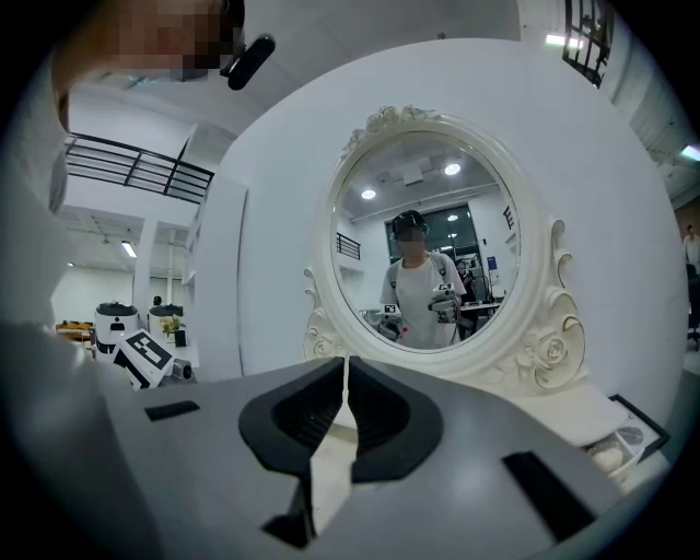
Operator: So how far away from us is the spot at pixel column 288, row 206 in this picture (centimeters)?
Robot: 65.2cm
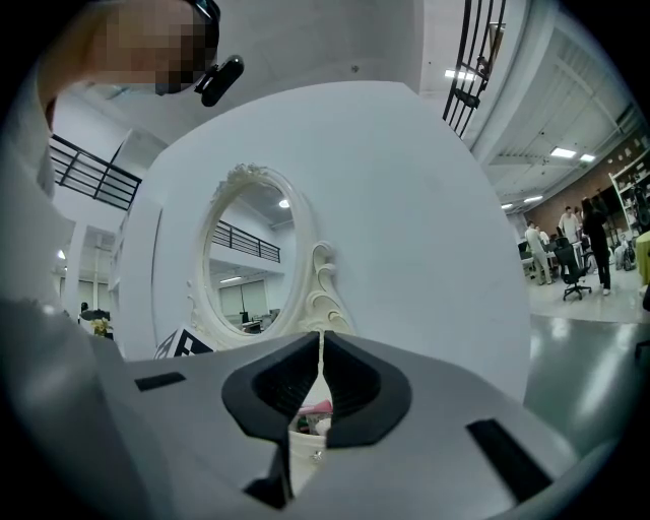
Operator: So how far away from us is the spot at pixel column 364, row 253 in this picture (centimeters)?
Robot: 39.6cm
